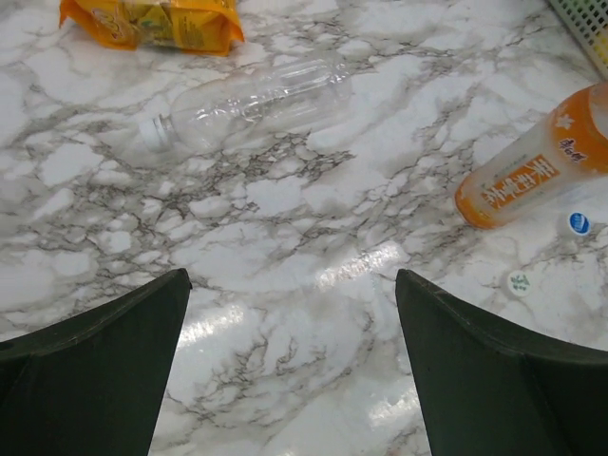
quick one: x, y, z of the orange bottle from the camera in inches? axes x right, y forward, z up.
7.2, 10.4, 2.3
